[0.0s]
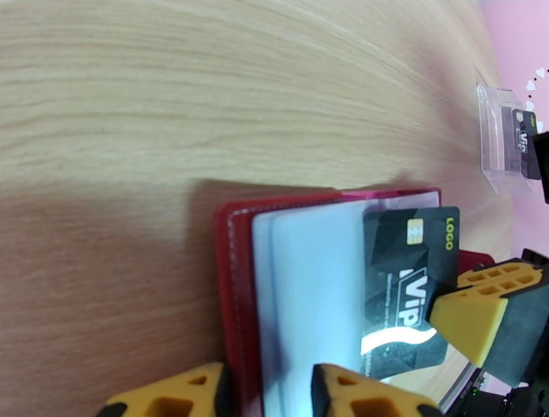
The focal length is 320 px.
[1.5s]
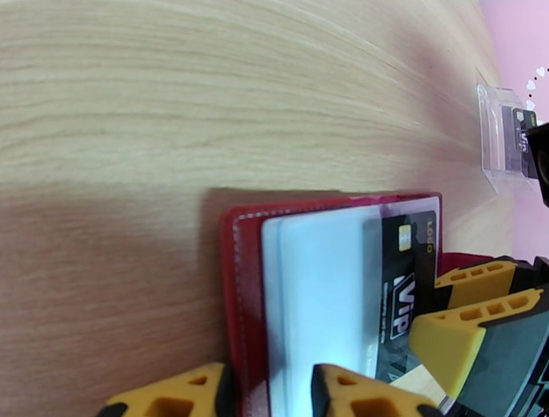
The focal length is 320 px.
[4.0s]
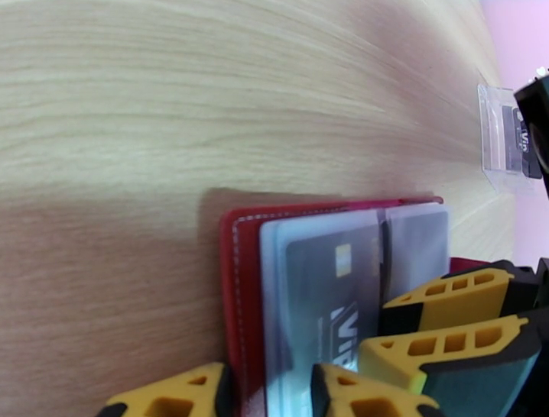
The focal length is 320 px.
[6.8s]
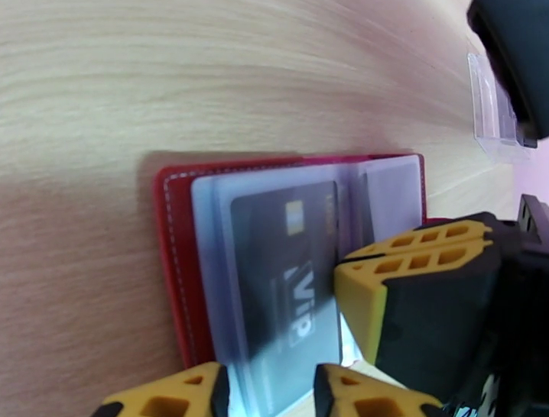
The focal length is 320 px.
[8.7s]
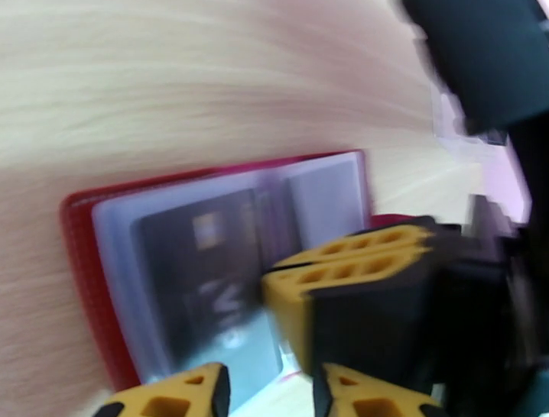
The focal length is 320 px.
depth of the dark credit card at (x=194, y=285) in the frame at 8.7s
~4.0 inches.
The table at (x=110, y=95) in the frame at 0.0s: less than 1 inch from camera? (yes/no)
No.
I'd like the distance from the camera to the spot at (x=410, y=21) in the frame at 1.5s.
~7.0 inches.
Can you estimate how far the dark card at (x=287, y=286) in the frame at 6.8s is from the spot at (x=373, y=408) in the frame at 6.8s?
~2.0 inches.
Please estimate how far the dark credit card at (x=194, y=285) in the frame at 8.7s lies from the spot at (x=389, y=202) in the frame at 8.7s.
~6.1 inches.
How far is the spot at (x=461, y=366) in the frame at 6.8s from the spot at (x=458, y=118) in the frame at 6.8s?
~9.0 inches.
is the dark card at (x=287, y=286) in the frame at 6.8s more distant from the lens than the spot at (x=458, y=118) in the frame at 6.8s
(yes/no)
No.
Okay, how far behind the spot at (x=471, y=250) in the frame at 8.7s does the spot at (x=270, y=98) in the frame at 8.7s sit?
~2.3 inches.
